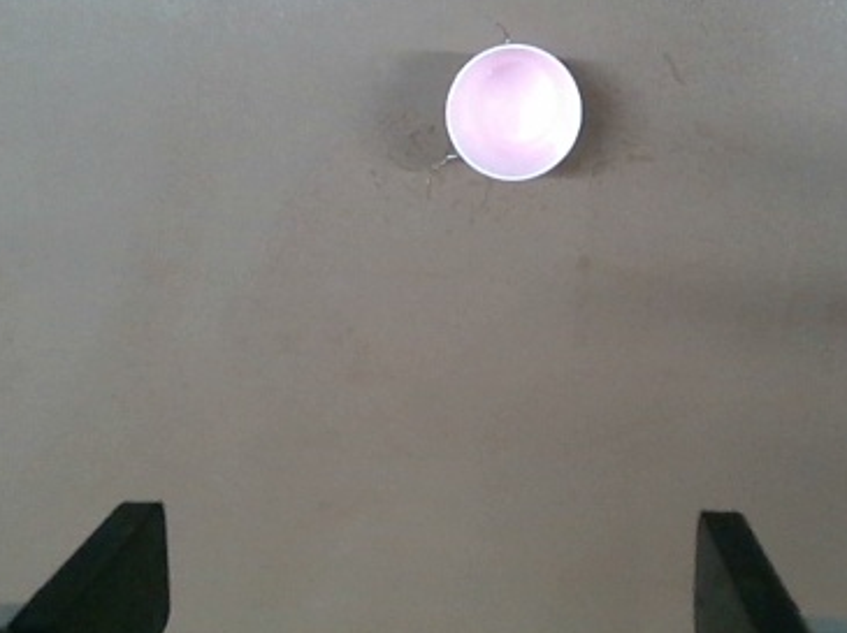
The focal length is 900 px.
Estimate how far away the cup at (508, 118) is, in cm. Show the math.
Actual span ≈ 8.2 cm
Opposite edges: (464, 162), (563, 64)
Span in pixels = √((563 - 464)² + (162 - 64)²) = 139 px
Distance from the camera = focal length × actual span / span in pixels = 900 × 8.2 / 139 = 53.1 cm
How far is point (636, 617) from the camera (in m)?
0.67
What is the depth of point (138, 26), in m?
0.59
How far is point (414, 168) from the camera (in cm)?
60.2
